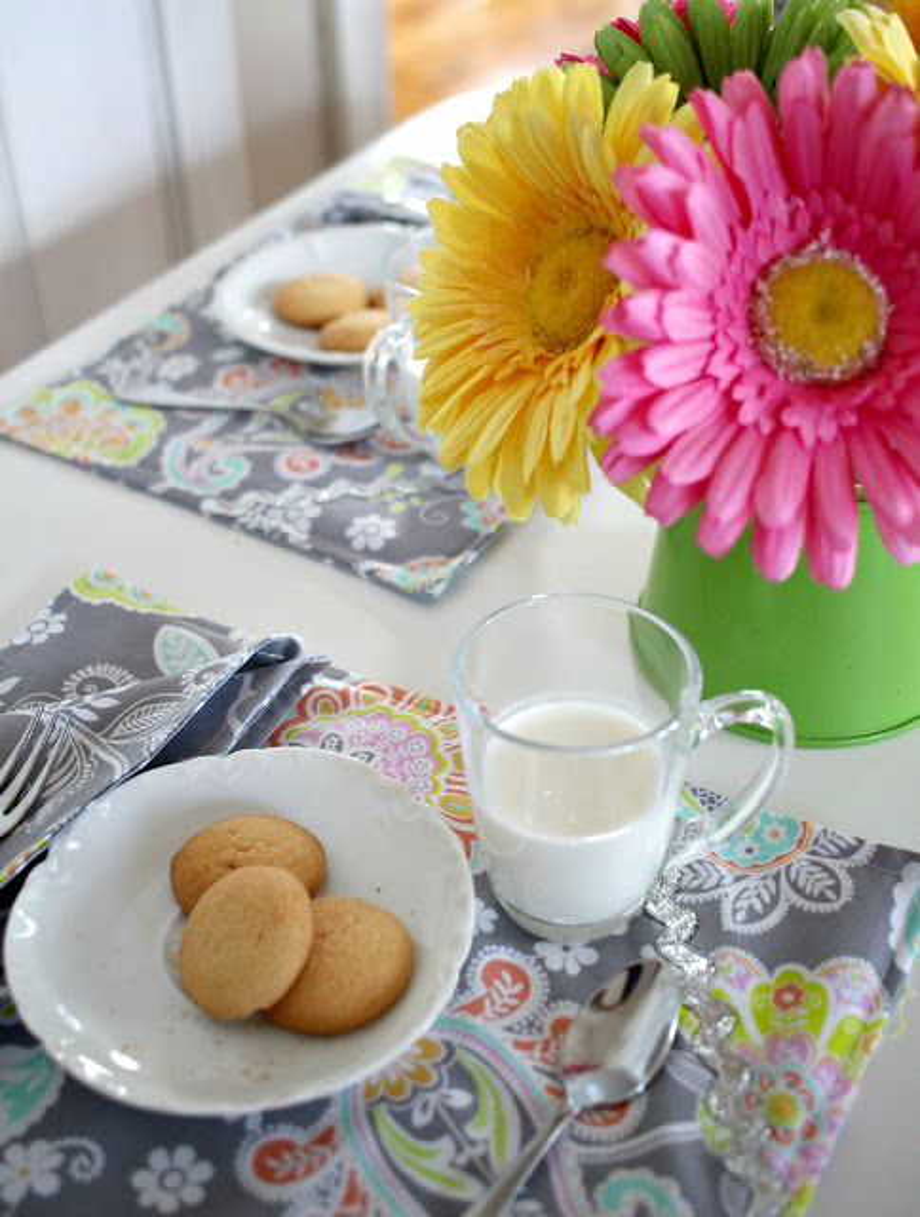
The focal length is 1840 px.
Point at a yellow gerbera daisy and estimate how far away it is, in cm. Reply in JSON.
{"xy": [531, 284], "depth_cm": 62.2}
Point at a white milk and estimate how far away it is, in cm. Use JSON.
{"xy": [573, 814], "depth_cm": 59.0}
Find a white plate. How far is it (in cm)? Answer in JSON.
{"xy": [287, 265], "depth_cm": 103.7}
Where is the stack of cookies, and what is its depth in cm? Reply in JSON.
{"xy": [282, 930], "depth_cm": 56.8}
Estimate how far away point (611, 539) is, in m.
0.817
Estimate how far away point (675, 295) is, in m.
0.528
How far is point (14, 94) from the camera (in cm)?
139.5
